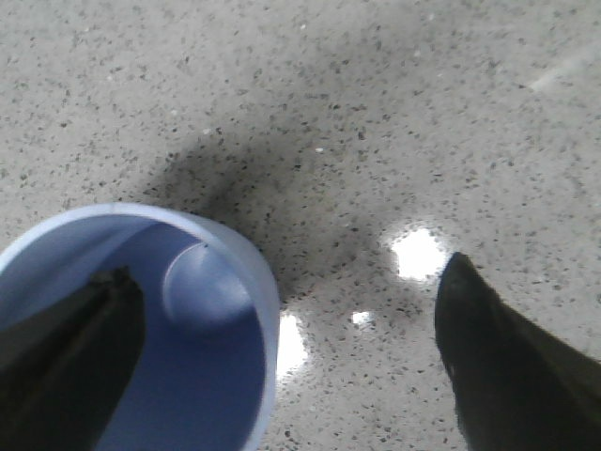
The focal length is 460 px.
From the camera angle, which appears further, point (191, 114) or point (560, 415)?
point (191, 114)

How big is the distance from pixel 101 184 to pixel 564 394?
8.26 inches

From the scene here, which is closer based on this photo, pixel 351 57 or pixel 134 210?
pixel 134 210

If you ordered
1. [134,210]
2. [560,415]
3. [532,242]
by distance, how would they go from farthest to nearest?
[532,242]
[134,210]
[560,415]

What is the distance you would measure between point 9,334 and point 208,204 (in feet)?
0.492

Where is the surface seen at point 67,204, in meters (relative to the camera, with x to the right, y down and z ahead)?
(-0.113, 0.000, 0.224)

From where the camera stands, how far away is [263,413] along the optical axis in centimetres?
10.6

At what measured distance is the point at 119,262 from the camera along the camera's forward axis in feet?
0.598

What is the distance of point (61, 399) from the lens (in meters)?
0.073

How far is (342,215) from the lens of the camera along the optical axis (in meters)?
0.216

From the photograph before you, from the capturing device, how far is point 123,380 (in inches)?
3.71

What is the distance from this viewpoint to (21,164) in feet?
0.742

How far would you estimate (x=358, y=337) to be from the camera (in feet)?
0.702

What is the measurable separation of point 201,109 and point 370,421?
0.544 feet

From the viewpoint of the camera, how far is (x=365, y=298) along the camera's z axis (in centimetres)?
21.4

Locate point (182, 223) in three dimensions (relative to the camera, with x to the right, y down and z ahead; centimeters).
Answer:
(-2.9, 0.5, 11.3)

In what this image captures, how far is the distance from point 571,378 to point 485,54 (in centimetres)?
18.0

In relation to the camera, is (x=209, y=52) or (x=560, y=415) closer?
(x=560, y=415)

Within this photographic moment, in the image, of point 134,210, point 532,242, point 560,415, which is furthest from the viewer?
point 532,242

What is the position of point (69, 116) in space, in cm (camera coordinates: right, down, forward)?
(-11.3, -4.3, 22.6)

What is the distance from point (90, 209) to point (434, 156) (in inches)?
6.03

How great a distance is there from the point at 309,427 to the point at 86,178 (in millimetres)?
158

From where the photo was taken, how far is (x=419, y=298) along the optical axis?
0.699 ft
